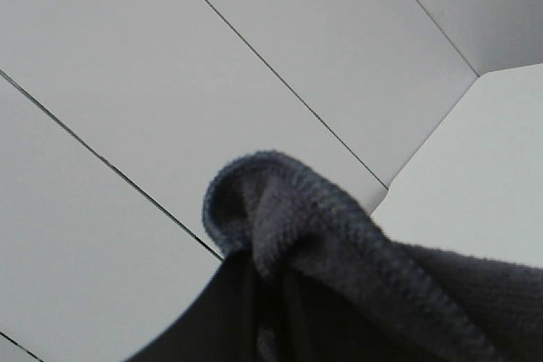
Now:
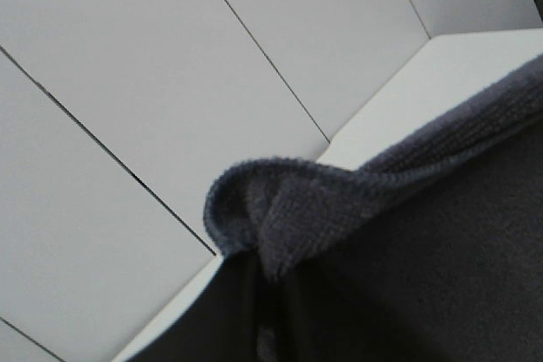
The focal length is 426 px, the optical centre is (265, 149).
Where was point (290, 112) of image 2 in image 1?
[343, 162]
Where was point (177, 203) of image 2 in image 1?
hidden
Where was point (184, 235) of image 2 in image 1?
hidden
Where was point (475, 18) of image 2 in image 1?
[523, 51]
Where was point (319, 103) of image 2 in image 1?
[371, 151]
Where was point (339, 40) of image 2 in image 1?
[384, 88]
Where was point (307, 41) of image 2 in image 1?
[353, 92]
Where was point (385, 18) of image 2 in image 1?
[429, 62]
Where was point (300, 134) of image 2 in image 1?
[355, 184]
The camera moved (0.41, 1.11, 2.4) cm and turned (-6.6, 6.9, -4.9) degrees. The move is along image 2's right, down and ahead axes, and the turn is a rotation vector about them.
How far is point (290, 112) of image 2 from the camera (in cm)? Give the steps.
In image 1: (343, 162)
Lens distortion: small
With the camera's turn undone = (343, 162) rotated by (6.6, -6.9, 4.9) degrees = (292, 117)
Shift in y = 117 - 112 = 5 px, too small to triangulate
Estimated depth ≈ 92.5 cm
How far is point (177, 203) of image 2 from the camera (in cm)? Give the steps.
In image 1: hidden, so can't triangulate
Estimated depth ≈ 82.8 cm
